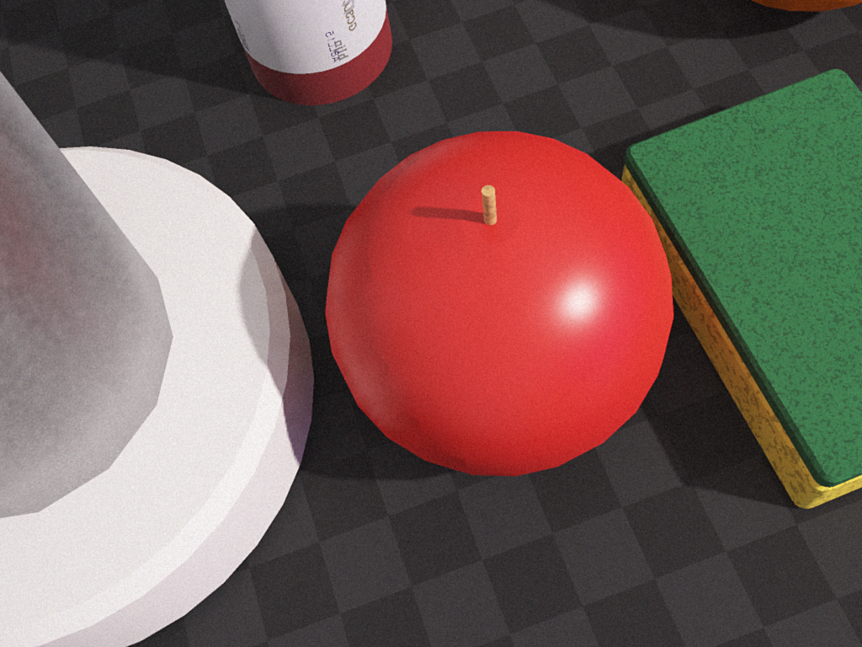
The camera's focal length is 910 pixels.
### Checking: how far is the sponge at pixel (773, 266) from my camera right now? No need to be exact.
223 millimeters

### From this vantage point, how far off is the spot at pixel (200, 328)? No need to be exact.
221 millimeters

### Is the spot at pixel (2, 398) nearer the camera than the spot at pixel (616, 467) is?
yes

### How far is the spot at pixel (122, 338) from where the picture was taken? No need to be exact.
194 millimeters

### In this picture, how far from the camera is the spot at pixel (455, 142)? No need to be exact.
199 millimeters

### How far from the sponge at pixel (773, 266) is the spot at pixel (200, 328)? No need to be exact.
141 millimeters

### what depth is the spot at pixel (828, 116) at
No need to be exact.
241 millimeters

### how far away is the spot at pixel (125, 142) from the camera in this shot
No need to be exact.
294 millimeters

